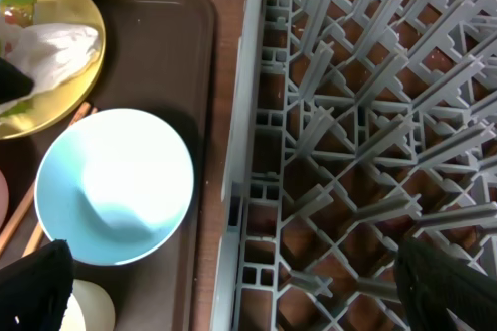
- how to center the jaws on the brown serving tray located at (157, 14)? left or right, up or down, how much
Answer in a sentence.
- The gripper is lined up with the brown serving tray located at (157, 14) once it moves 0.077 m to the left and 0.057 m up.
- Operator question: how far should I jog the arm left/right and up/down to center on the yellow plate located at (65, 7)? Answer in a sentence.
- The horizontal and vertical correction to target the yellow plate located at (65, 7) is 0.168 m to the left and 0.065 m up.
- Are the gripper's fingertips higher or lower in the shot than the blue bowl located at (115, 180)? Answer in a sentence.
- The gripper's fingertips are lower in the shot.
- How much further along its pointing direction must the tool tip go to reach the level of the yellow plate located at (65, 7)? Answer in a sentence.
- Along the tool axis, the yellow plate located at (65, 7) sits beyond the tool tip by 0.290 m.
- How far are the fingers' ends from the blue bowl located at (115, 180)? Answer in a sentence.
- The blue bowl located at (115, 180) lies roughly 0.216 m from the fingertips.
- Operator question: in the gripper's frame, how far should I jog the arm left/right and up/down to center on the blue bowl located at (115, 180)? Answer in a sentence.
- To center the blue bowl located at (115, 180) on the tool axis, the gripper moves 0.100 m to the left and 0.073 m down.
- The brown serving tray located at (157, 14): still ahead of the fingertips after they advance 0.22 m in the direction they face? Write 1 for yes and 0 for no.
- 1
